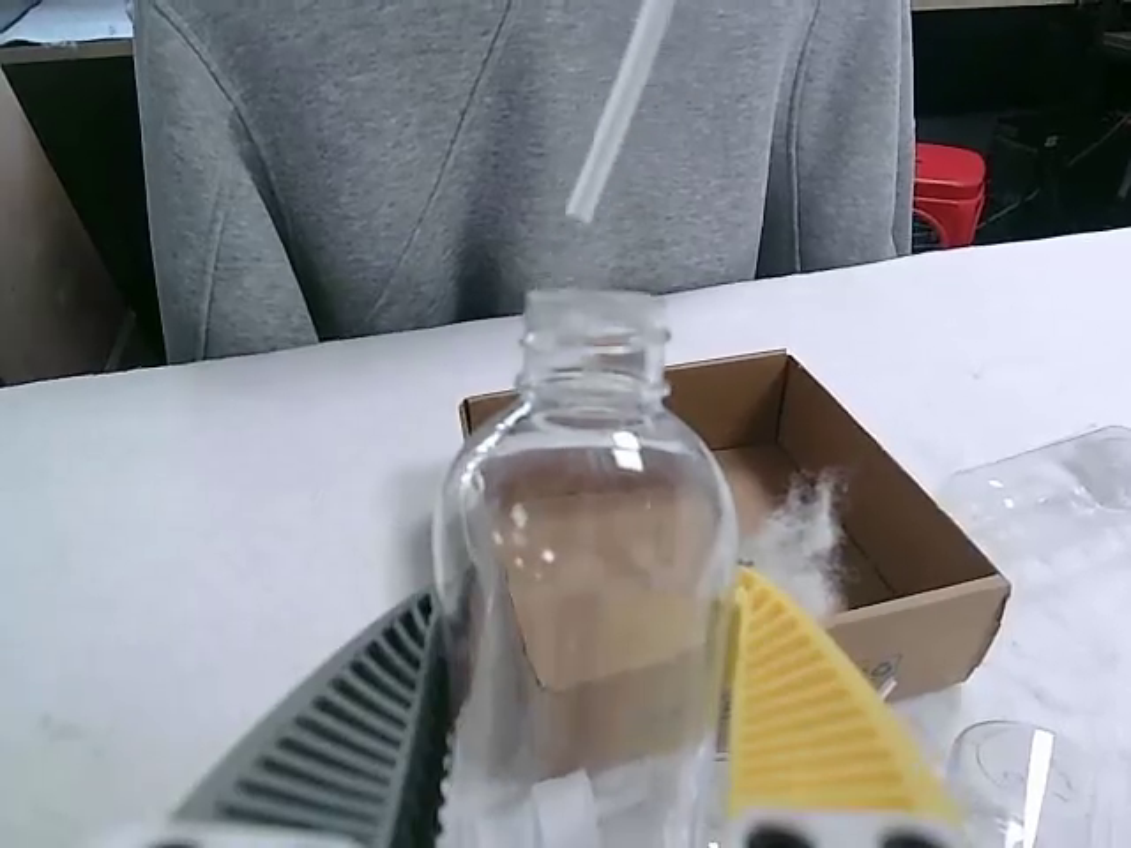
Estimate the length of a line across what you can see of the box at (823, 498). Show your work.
Real size: about 16.9 cm
Endpoints: (704, 362), (972, 669)
Size in the image = sqrt((972 - 704)^2 + (669 - 362)^2) = 408 px
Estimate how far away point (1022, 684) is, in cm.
29.3
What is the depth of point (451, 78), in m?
0.45
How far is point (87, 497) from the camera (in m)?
0.40
